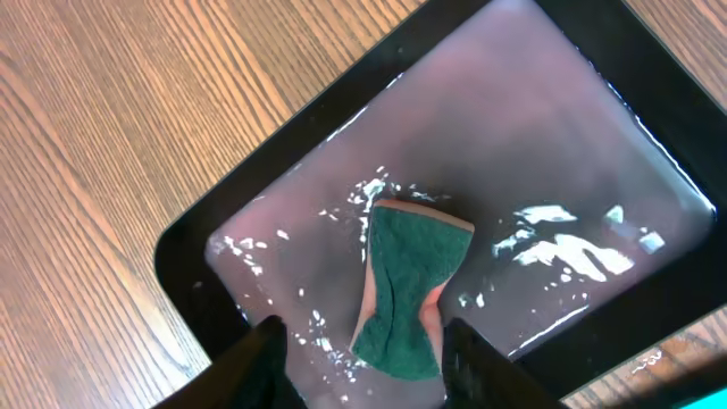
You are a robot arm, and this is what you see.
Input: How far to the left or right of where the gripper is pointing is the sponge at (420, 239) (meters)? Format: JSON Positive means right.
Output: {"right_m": 0.029}
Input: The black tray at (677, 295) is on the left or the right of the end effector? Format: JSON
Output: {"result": "right"}
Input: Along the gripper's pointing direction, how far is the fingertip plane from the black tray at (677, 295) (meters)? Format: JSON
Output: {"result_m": 0.065}
